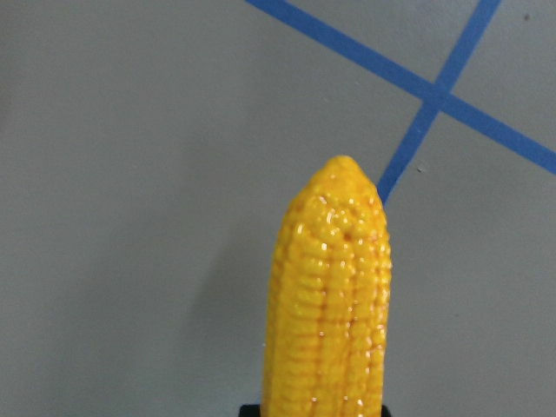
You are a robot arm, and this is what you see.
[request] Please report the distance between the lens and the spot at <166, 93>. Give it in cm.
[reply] 23.1 centimetres
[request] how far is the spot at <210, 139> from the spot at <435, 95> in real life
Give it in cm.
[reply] 13.0 centimetres
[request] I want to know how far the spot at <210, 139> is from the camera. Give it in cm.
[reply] 23.4 centimetres
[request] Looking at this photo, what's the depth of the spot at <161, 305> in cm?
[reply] 24.9 centimetres
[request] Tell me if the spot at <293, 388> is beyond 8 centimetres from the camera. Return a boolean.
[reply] true
